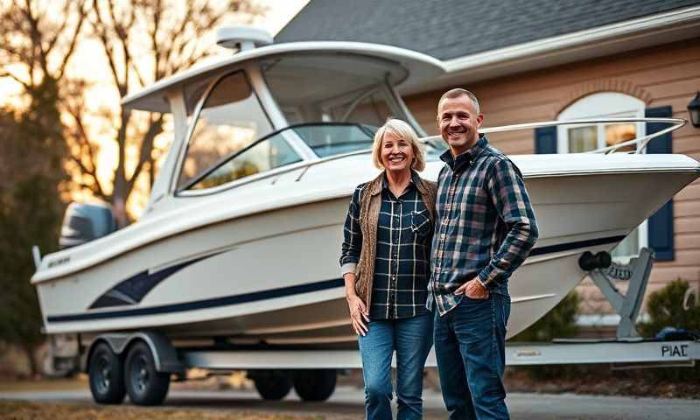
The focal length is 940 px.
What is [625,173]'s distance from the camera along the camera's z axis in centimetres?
623

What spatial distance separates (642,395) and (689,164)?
291cm

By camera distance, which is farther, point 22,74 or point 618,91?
point 22,74

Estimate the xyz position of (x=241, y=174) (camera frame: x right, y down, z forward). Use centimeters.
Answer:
(-96, -31, 825)

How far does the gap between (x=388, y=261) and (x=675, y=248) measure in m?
5.61

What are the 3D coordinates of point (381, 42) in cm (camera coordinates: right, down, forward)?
(42, -221, 1239)

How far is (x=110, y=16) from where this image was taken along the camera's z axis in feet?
65.2

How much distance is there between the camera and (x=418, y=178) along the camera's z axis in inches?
183

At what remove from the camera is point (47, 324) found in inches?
421

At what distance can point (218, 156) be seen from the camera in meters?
11.9

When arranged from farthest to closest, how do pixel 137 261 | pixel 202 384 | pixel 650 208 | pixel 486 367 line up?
pixel 202 384 > pixel 137 261 > pixel 650 208 > pixel 486 367

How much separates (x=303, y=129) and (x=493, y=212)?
4.05 meters

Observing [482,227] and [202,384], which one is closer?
[482,227]

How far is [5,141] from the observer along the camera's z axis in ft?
58.2

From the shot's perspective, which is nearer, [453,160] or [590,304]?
[453,160]

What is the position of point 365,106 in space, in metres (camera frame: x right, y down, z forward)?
(0.14, -0.98, 8.89)

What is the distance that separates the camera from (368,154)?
7492 mm

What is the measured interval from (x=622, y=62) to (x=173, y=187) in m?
4.72

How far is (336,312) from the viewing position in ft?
24.6

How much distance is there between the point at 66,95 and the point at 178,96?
38.4 feet

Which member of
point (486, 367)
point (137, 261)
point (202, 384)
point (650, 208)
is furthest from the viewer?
point (202, 384)

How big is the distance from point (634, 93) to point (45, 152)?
11.8 metres

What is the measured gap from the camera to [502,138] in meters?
10.6
